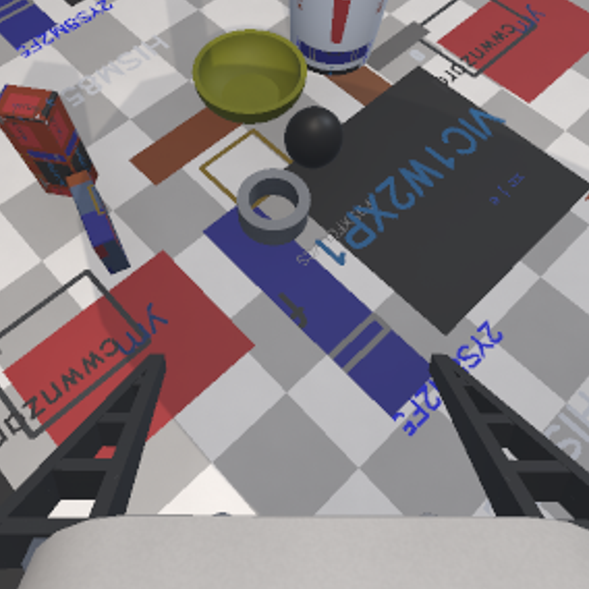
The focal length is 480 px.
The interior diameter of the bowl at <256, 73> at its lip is 7.3 cm.
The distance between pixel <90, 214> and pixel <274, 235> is 11.1 cm.
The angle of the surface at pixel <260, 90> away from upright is 90 deg.
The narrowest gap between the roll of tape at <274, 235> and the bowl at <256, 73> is 4.2 cm.
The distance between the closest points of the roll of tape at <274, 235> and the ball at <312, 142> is 1.2 cm.
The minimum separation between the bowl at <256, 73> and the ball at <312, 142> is 1.2 cm.
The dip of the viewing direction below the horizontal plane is 66 deg.
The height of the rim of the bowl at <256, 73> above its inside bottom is 2.3 cm.
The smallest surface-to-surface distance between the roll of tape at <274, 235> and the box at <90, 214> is 7.6 cm.
